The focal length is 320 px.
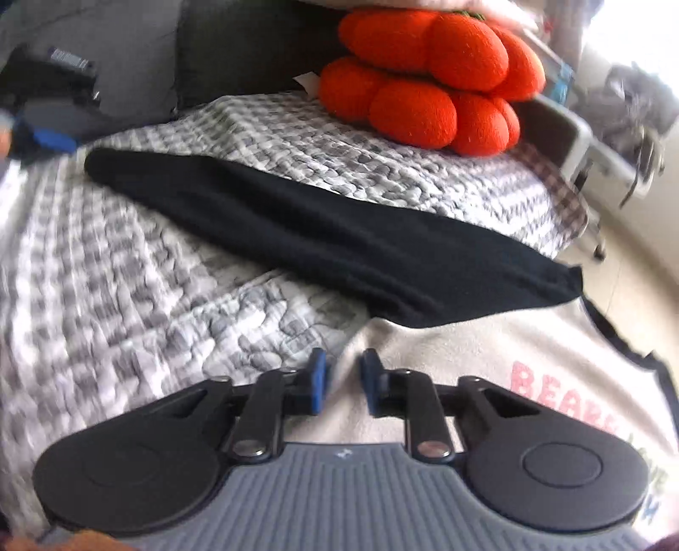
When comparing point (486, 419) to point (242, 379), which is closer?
point (486, 419)

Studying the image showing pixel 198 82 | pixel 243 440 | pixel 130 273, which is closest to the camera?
pixel 243 440

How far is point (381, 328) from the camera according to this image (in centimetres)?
17.2

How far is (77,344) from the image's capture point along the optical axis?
15.3cm

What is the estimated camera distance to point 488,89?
14.70 inches

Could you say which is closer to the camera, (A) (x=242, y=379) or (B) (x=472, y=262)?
(A) (x=242, y=379)

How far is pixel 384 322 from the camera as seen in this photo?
0.570 feet

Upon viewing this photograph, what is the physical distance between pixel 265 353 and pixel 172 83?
572 millimetres

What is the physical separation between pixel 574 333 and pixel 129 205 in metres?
0.427

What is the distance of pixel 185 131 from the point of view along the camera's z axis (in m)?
0.403

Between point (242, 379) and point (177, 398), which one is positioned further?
point (242, 379)

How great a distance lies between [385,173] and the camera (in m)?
0.340

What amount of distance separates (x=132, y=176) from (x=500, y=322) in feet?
1.286

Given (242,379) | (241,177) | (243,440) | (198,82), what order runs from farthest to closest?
(198,82)
(241,177)
(242,379)
(243,440)

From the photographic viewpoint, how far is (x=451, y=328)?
18.2 cm

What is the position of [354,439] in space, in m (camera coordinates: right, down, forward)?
(0.006, 0.069, 0.126)

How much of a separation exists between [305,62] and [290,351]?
2.042 ft

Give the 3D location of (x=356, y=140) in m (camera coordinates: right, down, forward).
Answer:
(0.022, -0.204, 0.424)

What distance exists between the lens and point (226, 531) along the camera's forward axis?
35 mm

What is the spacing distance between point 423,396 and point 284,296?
0.428ft

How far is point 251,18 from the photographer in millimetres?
445

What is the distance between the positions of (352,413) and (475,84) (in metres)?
0.458

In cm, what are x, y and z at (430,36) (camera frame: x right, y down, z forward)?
(12.5, -34.1, 32.7)
